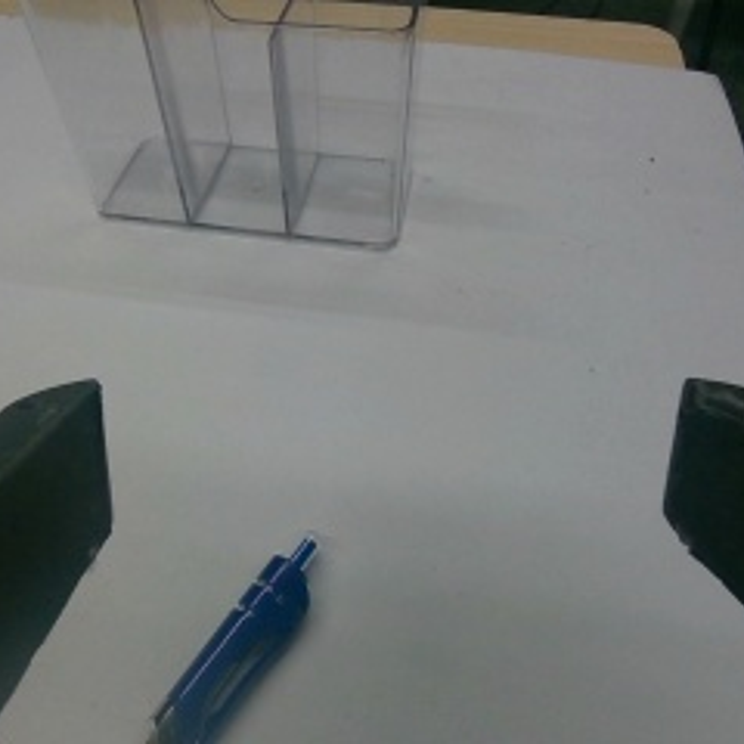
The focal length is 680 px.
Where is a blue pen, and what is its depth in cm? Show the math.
Position in the image: (243, 652)
Endpoints: (219, 631), (261, 663)
Size in pixels = √((261 - 219)² + (663 - 631)²) = 53 px
Actual size ≈ 1.3 cm
Distance from the camera = focal length × actual size / size in pixels = 680 × 1.3 / 53 = 16.7 cm
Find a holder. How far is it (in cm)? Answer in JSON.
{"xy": [258, 153], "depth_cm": 24.4}
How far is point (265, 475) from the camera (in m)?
0.204
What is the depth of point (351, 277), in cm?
25.6
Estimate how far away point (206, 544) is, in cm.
19.1
